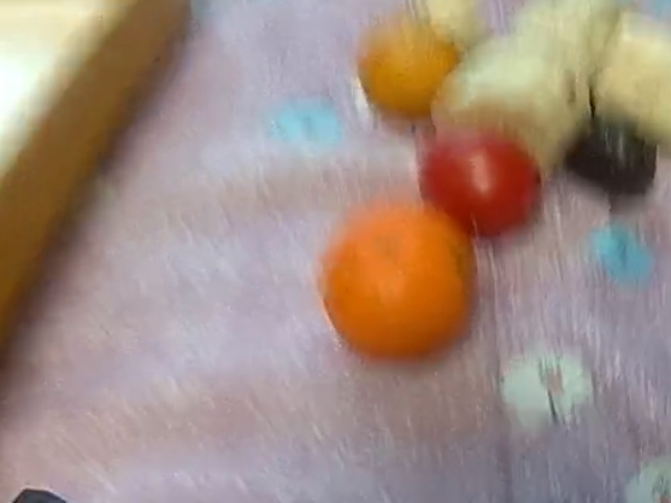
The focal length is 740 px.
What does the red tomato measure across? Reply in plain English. Maybe 3 centimeters.
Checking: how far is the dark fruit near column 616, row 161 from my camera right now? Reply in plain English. 19 centimeters, roughly.
